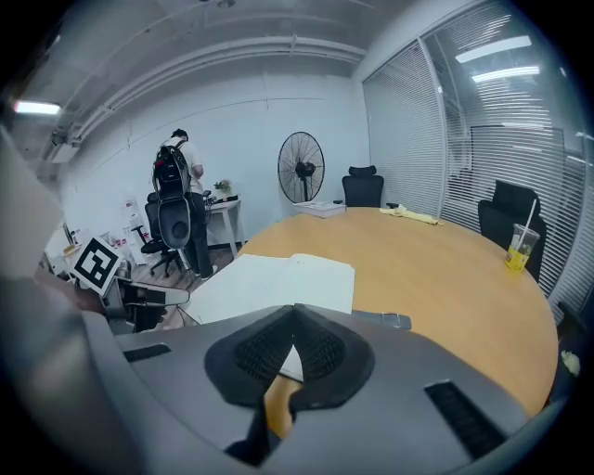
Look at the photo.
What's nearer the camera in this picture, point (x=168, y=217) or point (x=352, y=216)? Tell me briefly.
Point (x=352, y=216) is nearer the lens.

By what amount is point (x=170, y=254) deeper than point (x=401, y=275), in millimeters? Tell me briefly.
Estimated 1453 millimetres.

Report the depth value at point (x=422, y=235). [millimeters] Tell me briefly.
That's 392 millimetres.

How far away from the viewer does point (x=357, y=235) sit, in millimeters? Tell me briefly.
It's roughly 439 millimetres from the lens.

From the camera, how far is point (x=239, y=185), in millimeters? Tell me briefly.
Its depth is about 1826 millimetres.

